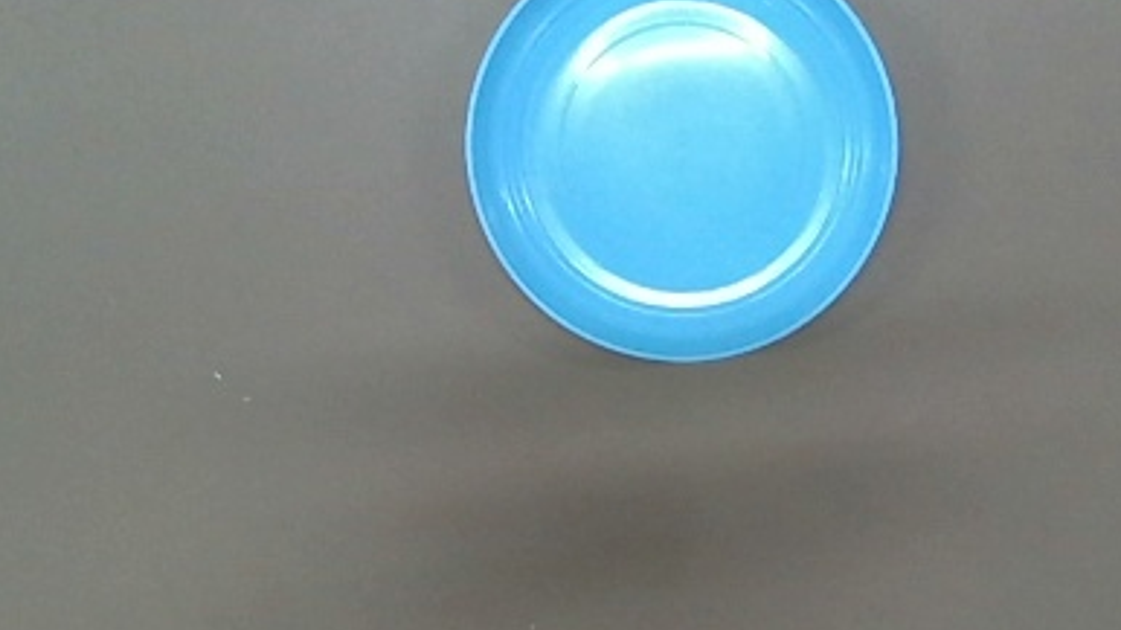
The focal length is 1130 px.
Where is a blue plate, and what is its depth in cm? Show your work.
Location: (683, 135)
Opposite edges: (466, 143), (895, 143)
Span in the image = 895 - 466 = 429 px
Real span: about 19.7 cm
Distance = focal length * real span / span in the image = 1130 * 19.7 / 429 = 51.9 cm
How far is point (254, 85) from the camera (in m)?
0.532
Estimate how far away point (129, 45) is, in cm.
52.8
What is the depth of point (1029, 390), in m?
0.562
